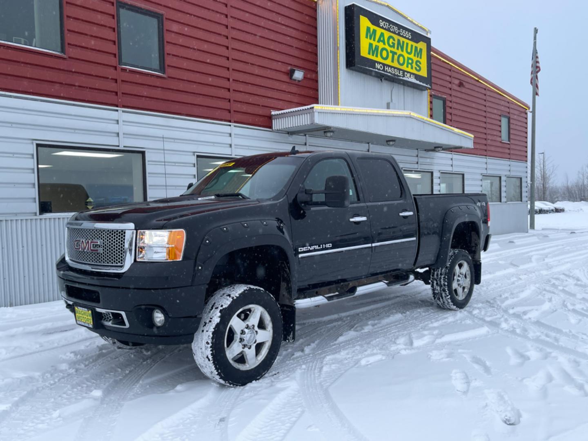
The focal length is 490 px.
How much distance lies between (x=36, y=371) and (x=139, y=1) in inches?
287

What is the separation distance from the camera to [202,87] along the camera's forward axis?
1021 cm

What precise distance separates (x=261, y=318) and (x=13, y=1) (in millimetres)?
6967

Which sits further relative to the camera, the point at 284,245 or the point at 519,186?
the point at 519,186

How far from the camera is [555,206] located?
48125 mm

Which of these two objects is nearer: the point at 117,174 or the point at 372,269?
the point at 372,269

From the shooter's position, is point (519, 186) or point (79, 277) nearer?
point (79, 277)

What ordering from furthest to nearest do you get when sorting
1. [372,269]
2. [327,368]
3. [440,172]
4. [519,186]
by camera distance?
[519,186]
[440,172]
[372,269]
[327,368]

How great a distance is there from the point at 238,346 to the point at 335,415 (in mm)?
989

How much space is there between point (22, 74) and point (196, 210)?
5.54 meters

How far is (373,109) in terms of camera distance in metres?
12.0

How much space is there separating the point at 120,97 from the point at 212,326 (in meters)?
6.45

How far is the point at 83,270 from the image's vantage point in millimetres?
4117

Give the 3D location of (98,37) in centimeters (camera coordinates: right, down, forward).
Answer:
(-342, -321, 862)

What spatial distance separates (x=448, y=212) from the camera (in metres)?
6.43

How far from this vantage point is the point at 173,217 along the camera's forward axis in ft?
12.4

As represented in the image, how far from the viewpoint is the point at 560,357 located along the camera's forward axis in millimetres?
4473

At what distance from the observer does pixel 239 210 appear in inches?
161

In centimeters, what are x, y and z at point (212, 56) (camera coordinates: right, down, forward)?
(-172, -345, 1037)

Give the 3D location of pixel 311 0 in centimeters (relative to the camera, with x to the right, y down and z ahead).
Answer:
(45, -560, 1253)

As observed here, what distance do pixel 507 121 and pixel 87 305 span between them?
21.8 metres

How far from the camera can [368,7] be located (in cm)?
1336

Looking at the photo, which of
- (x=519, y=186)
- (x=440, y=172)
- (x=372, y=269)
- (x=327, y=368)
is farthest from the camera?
(x=519, y=186)
